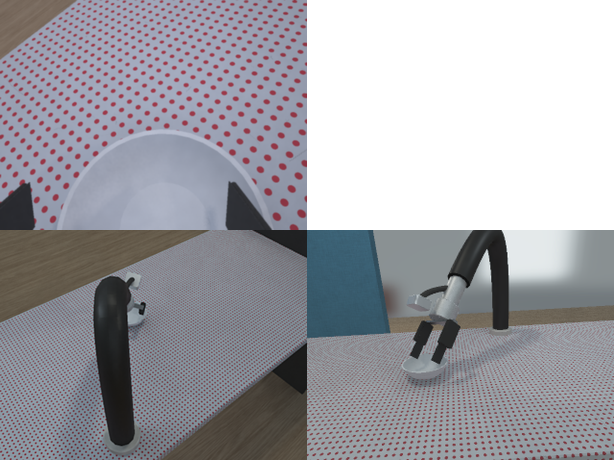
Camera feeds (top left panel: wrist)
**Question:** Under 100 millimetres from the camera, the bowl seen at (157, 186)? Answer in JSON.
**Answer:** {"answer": false}

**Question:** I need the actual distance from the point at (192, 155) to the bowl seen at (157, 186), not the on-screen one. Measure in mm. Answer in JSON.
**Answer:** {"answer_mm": 34}

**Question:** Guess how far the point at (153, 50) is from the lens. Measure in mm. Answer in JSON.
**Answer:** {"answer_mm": 222}

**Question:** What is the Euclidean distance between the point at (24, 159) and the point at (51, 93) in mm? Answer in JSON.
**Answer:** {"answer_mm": 66}

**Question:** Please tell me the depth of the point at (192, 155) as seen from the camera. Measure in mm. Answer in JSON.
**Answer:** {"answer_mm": 141}

